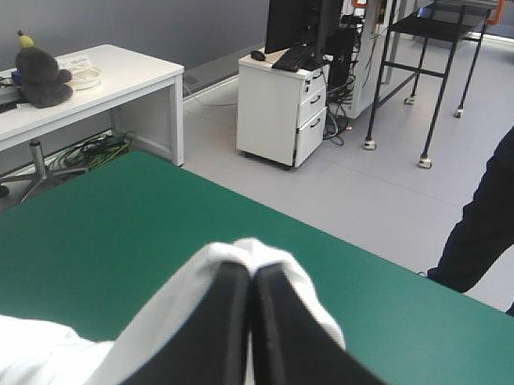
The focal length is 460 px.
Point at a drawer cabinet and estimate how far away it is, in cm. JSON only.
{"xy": [280, 104], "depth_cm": 250.3}
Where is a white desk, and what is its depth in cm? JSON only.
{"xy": [123, 68], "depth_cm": 233.3}
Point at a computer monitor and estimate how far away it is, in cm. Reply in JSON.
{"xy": [303, 7], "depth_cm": 252.0}
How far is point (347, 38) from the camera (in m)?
2.906
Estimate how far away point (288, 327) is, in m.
0.085
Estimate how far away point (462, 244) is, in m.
1.573
